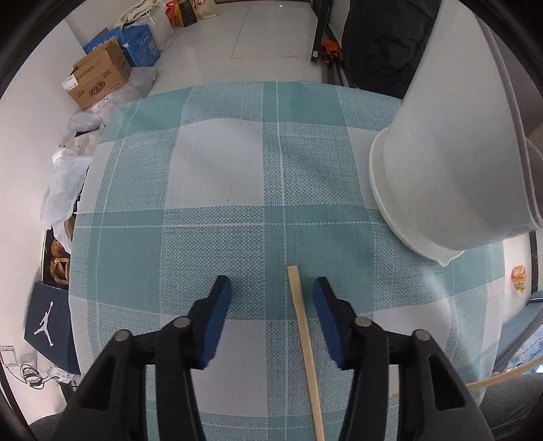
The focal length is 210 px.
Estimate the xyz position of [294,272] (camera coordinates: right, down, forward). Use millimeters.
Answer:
(14, 24, 123)

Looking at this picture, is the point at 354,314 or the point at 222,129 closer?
the point at 354,314

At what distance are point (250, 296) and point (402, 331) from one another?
10.9cm

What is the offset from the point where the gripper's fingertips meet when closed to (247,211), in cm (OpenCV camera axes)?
(-1.4, -4.7, 0.1)

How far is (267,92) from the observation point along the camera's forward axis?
0.515 feet

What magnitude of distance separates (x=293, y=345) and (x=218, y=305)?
0.056 meters

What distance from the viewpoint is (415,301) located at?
0.117 meters

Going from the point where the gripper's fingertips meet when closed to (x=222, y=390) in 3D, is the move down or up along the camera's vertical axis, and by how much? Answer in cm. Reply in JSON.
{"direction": "down", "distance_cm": 6.9}

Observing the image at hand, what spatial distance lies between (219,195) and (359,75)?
0.419 m

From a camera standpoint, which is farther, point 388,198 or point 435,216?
point 388,198

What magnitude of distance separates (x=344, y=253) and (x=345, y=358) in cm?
7.3

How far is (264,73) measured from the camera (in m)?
0.698

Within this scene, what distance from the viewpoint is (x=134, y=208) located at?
0.429 ft

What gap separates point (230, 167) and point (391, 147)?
10.6 centimetres

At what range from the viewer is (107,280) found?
0.386ft

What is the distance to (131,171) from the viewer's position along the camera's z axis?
0.451ft

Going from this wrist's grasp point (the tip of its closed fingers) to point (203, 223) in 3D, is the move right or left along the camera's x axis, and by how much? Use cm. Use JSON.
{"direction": "left", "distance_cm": 4.3}

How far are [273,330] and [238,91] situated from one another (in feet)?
0.635

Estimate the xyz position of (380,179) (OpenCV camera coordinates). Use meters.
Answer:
(0.071, -0.034, 0.119)

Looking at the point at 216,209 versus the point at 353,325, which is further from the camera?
the point at 216,209

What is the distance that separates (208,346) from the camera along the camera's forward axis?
7.0 centimetres

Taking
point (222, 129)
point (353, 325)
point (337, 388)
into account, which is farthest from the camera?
point (222, 129)

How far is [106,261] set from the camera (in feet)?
0.396

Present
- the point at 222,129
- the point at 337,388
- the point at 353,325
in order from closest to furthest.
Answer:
1. the point at 353,325
2. the point at 337,388
3. the point at 222,129

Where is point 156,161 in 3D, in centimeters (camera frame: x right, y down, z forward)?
(-8.9, -5.5, 13.9)

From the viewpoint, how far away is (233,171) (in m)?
0.137

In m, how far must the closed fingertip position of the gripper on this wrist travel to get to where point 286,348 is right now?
0.041
